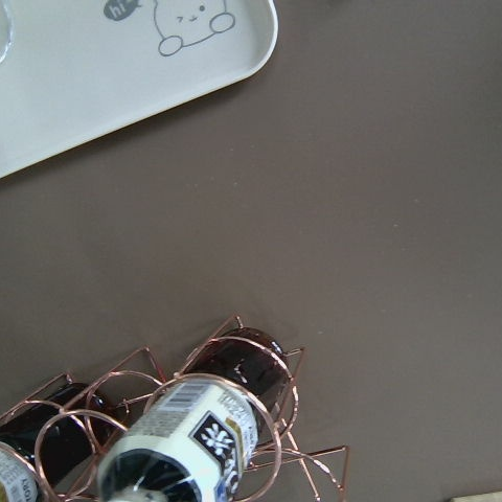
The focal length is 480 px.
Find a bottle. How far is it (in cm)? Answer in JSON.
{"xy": [186, 452], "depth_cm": 22.2}
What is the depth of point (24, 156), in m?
0.387
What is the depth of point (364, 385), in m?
0.390
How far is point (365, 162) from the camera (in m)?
0.346
